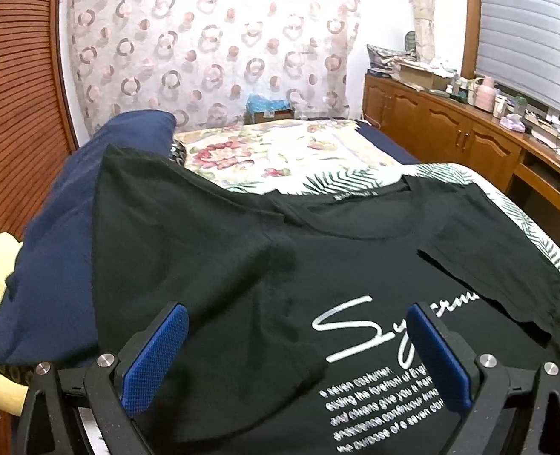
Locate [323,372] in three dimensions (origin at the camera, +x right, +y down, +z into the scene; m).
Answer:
(0.028, 0.097, 0.155)

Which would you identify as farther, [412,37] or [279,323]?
[412,37]

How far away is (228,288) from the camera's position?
175mm

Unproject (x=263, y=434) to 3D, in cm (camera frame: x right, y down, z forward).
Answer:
(-1.2, 12.4, 12.2)

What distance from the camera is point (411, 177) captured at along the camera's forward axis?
0.347m

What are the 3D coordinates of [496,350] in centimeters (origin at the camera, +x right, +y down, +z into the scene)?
(18.3, 10.5, 14.8)

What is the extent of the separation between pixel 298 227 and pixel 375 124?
6.921 feet

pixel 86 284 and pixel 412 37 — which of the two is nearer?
pixel 86 284

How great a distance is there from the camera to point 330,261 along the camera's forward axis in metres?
0.235

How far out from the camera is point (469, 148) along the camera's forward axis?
1167 mm

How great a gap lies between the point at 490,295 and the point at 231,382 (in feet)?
0.806

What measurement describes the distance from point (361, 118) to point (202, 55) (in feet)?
4.790

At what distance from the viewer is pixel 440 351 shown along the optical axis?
72 millimetres

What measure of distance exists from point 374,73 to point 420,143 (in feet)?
2.634

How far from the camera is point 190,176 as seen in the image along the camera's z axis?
22.3 cm

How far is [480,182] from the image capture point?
37.2 centimetres

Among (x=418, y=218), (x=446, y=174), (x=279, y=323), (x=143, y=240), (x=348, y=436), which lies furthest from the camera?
(x=446, y=174)

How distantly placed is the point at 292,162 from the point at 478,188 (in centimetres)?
71.5

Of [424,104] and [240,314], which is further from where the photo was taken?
[424,104]

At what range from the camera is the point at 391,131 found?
1.850 meters

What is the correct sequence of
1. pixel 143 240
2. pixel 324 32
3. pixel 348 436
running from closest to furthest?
1. pixel 348 436
2. pixel 143 240
3. pixel 324 32

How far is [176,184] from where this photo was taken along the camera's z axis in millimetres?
205

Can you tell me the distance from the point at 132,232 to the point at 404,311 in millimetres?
213
